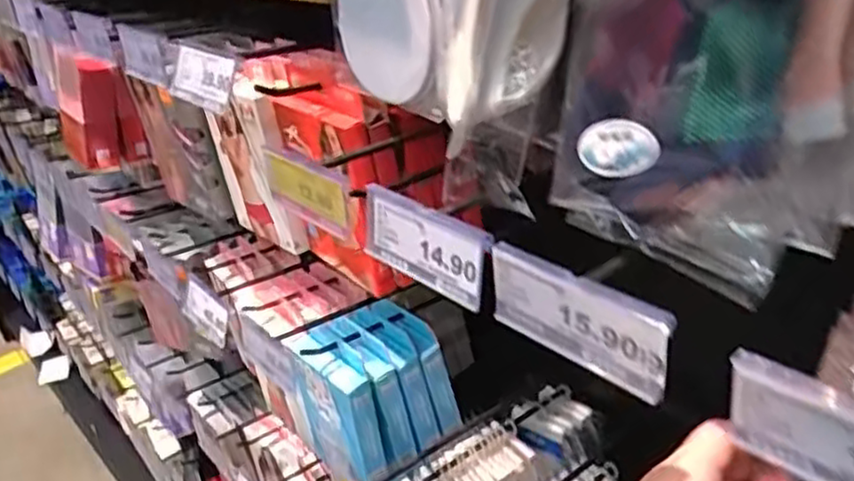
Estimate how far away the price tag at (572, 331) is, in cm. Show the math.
Endpoints: (494, 287), (666, 361)
Physical size: about 9.2 cm
Apparent size = sqrt((666 - 494)^2 + (361 - 287)^2) = 187 px
Focal length: about 700 px
Depth = focal length * physical size / apparent size = 700 * 9.2 / 187 = 34.4 cm
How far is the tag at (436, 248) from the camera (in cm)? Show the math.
Endpoints: (368, 185), (479, 311)
Physical size: about 9.8 cm
Apparent size = sqrt((479 - 368)^2 + (311 - 185)^2) = 168 px
Depth = focal length * physical size / apparent size = 700 * 9.8 / 168 = 40.8 cm
